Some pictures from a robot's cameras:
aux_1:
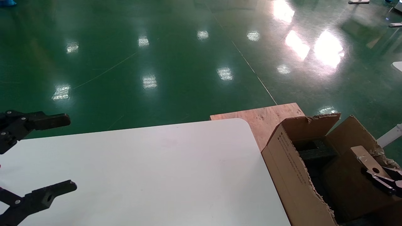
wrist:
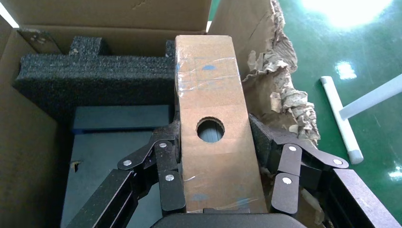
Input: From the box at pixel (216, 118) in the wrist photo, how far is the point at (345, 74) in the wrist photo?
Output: 201 cm.
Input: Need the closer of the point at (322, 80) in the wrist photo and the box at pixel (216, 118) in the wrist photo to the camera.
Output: The box at pixel (216, 118) in the wrist photo.
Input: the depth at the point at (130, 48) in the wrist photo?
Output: 35 cm.
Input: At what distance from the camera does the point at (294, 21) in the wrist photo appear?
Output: 185 cm.
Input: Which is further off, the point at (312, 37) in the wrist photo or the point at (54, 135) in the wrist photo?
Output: The point at (312, 37) in the wrist photo.
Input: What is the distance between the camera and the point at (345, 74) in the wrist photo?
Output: 172 cm.
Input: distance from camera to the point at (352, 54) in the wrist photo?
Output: 181 cm.
